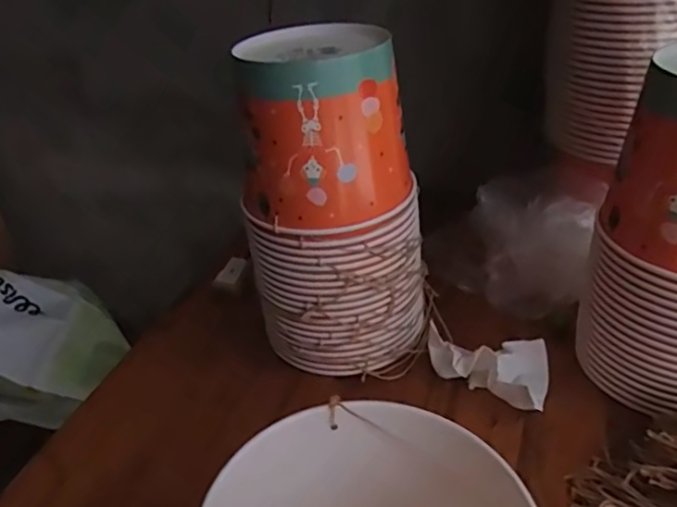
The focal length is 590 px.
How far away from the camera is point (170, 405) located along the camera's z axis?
0.550m

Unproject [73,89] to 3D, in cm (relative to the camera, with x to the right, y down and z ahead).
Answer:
(-42.8, -26.5, 94.6)

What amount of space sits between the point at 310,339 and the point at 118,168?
65.6cm

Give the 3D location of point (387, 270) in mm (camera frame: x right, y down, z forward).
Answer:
(43, 15, 515)

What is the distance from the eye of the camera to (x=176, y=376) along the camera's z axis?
58.3 cm

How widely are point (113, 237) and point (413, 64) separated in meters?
0.622

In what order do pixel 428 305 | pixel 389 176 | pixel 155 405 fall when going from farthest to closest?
pixel 428 305, pixel 155 405, pixel 389 176

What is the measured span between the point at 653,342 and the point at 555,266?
13.6cm

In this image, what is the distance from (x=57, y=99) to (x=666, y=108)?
2.889 ft

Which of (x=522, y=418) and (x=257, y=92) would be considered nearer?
(x=257, y=92)

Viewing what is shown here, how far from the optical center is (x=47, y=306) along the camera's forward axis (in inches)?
32.94

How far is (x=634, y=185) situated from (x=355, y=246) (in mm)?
217

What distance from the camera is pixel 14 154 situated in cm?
95.7

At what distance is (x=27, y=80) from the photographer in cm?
90.2

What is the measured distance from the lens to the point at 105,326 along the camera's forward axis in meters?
0.850

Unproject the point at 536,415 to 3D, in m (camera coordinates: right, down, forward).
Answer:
(0.170, 0.140, 0.503)

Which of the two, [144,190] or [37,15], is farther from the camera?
[144,190]

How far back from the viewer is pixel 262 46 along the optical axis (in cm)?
47.3

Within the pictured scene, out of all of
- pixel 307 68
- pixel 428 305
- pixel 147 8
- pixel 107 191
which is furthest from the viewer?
pixel 107 191

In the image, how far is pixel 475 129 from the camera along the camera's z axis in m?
0.907

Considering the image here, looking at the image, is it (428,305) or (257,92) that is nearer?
(257,92)

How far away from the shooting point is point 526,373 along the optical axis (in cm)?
53.0

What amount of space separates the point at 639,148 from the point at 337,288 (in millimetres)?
256
